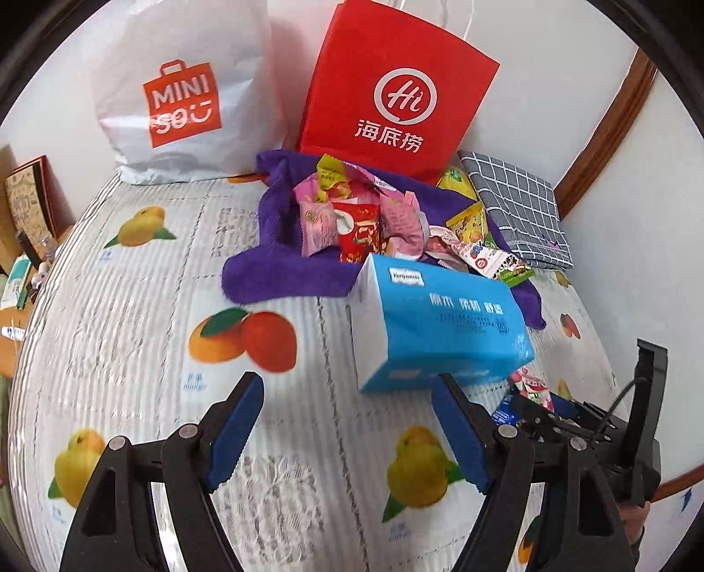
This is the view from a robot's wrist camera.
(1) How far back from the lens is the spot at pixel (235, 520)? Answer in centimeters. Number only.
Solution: 11.4
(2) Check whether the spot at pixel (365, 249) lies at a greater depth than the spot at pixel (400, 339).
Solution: yes
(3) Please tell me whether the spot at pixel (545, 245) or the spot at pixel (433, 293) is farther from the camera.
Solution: spot at pixel (545, 245)
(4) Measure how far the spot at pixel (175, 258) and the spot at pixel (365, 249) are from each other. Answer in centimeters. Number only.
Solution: 17.7
